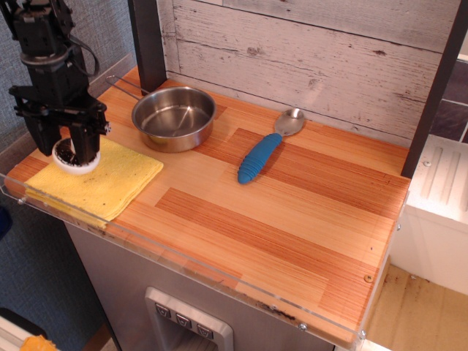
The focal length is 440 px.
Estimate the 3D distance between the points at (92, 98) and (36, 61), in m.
0.06
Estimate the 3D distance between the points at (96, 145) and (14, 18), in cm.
14.0
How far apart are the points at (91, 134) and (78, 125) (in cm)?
1.8
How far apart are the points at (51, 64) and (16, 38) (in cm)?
3.8
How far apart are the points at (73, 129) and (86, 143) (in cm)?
1.8
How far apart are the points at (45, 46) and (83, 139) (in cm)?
8.9
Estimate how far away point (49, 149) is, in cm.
45.7
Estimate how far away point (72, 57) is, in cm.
40.4
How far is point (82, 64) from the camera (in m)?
0.42
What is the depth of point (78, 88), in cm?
42.4
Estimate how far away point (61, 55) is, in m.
0.38
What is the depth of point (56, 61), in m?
0.38
